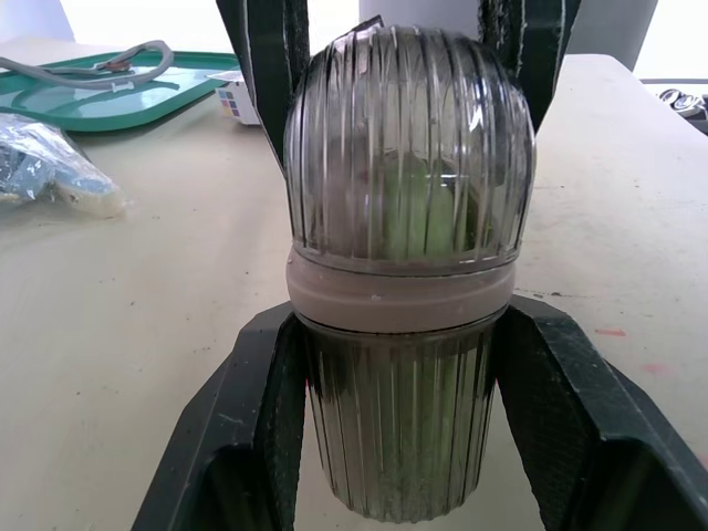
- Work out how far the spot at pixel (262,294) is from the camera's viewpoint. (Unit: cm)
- 18.8 centimetres.
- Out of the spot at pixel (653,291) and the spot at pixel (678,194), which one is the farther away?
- The spot at pixel (678,194).
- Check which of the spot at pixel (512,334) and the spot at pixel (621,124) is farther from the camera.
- The spot at pixel (621,124).
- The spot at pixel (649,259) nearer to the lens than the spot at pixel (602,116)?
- Yep.
